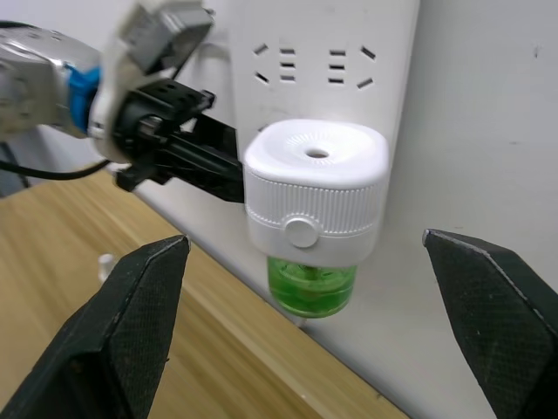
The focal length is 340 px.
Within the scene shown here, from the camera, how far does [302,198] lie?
0.410ft

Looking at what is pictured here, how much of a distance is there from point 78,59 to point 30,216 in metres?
0.38

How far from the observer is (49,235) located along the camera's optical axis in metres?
0.47

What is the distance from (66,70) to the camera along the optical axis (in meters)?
0.22

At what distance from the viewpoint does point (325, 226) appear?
0.13 meters

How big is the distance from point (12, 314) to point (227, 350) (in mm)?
245

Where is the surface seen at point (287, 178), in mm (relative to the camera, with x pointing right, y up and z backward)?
(3, 11, -123)

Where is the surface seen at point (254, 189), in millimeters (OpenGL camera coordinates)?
(-10, 7, -132)

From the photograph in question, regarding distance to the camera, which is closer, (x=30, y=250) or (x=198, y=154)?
(x=198, y=154)

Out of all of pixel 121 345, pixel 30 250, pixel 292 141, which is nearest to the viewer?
pixel 121 345

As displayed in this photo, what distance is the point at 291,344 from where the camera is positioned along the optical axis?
1.181ft

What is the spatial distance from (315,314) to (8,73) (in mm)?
229

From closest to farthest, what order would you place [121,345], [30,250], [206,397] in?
[121,345] → [206,397] → [30,250]

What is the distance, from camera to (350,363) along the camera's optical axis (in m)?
0.35

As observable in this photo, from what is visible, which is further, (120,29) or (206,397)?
(206,397)

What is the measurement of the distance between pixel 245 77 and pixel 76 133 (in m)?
0.14

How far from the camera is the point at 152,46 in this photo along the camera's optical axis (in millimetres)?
183

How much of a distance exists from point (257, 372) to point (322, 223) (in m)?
0.26

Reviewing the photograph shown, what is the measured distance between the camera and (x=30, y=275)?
414 millimetres

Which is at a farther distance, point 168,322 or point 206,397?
point 206,397

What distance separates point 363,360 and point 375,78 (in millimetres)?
285

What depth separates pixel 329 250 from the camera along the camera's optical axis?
0.443 ft

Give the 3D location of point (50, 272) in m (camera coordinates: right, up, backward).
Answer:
(-0.286, -0.080, -0.419)
